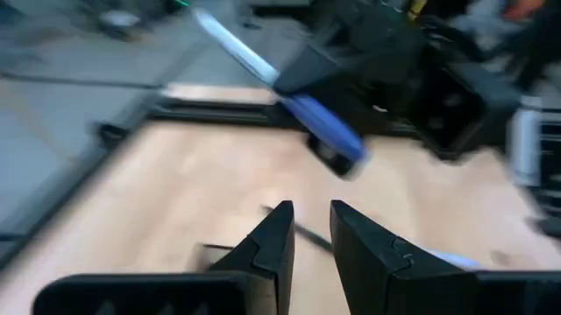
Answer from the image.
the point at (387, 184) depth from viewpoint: 47.0 cm.
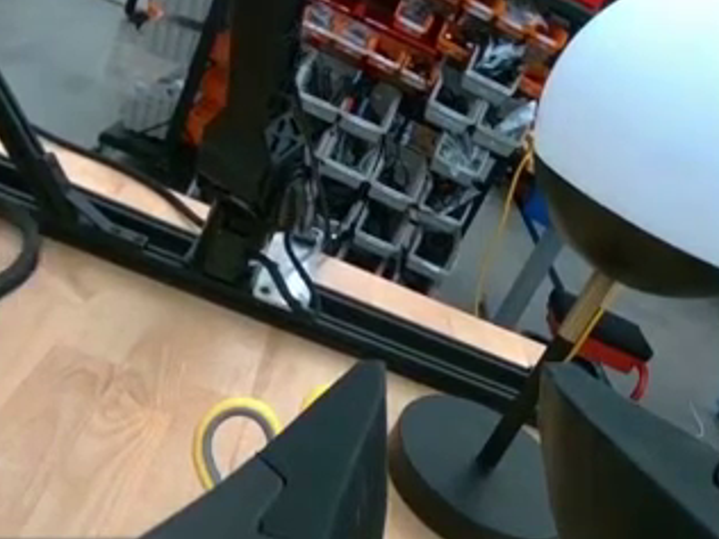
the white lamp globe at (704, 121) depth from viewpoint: 39.0 cm.
